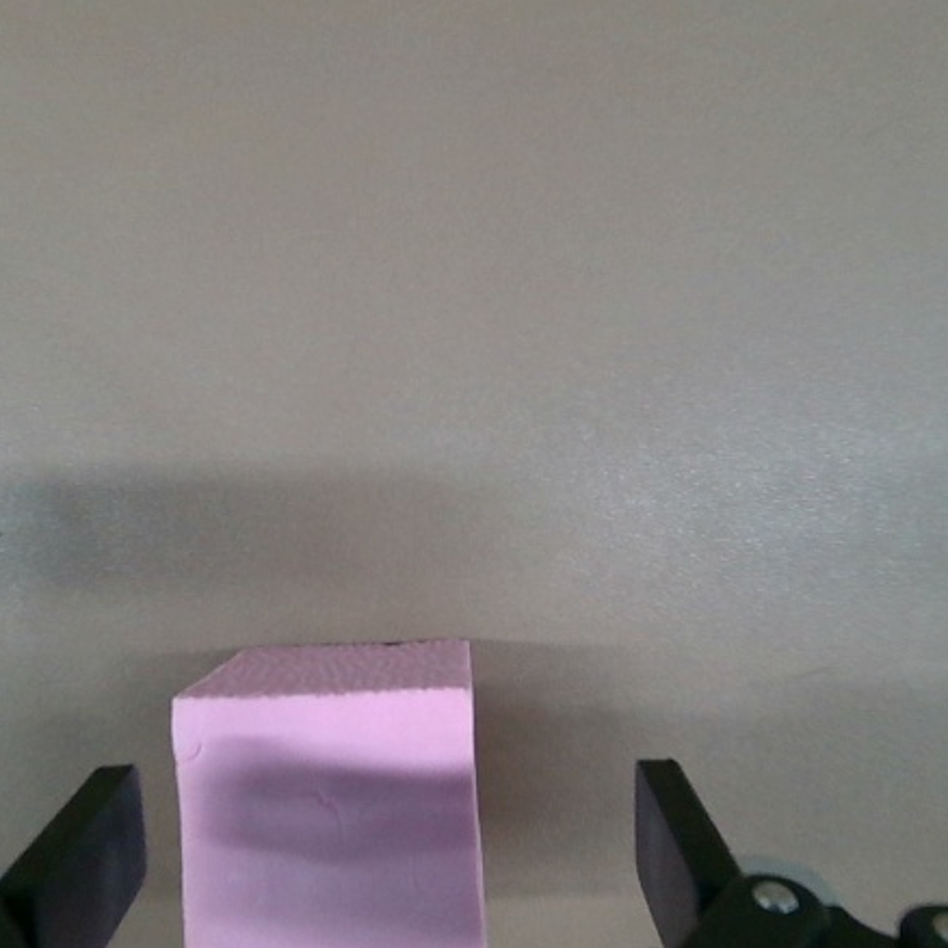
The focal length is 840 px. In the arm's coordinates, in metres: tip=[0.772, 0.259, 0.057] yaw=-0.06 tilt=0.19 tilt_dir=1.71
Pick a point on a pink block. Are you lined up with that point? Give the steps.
Pink block: at (330, 814)
Where the gripper would land: (391, 773)
Offset right in the image ≈ -0.011 m
Offset up in the image ≈ -0.006 m
Image right, in the arm's axes = (cos(yaw), sin(yaw)) = (cos(-0.06), sin(-0.06)) = (0.998, -0.060)
Image up, in the arm's axes = (-sin(yaw), cos(yaw)) = (0.060, 0.998)
Move = offset right × image right + offset up × image up = -0.011 × (0.998, -0.060) + (-0.006) × (0.060, 0.998) = (-0.011, -0.005) m
Target = tip + move = (0.772, 0.259) + (-0.011, -0.005) = (0.761, 0.254) m
Length of the move = √((-0.011)² + (-0.005)²) = 0.012 m
Lined up (within 0.02 m)? 0.012 < 0.02, so yes
